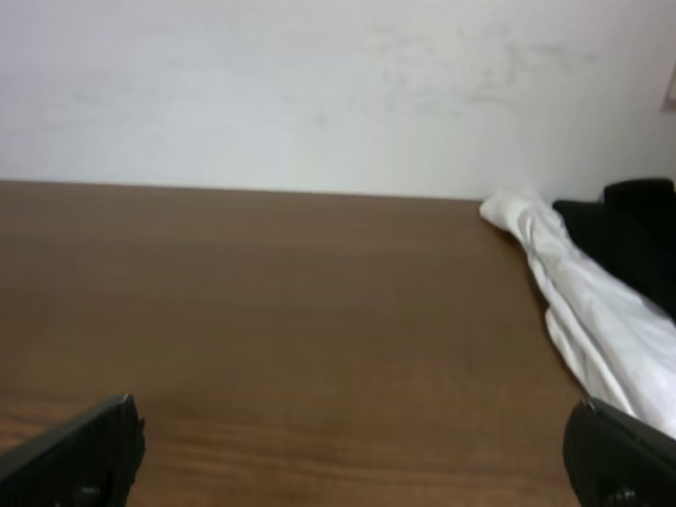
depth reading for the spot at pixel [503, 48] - 52 centimetres
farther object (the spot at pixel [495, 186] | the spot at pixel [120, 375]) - the spot at pixel [495, 186]
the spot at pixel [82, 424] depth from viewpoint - 8 centimetres
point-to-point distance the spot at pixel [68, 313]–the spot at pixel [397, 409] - 29 centimetres
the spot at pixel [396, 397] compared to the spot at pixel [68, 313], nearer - the spot at pixel [396, 397]
